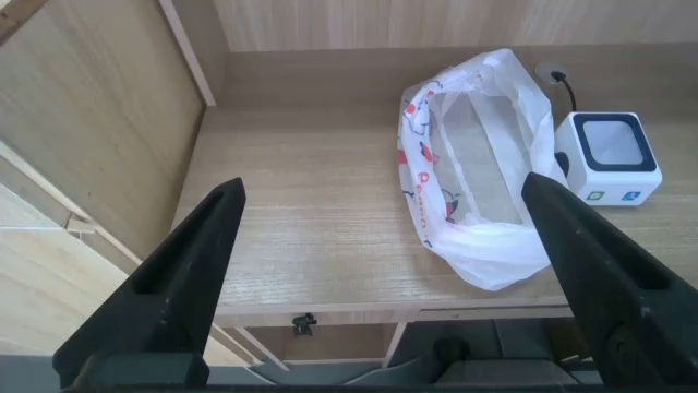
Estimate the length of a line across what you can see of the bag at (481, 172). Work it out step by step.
True size ≈ 20.1 cm
Edges: (402, 189), (554, 158)
Apparent size = √((554 - 402)² + (189 - 158)²) = 155 px
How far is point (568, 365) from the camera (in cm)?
102.0
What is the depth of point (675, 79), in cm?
62.7
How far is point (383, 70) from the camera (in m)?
0.64
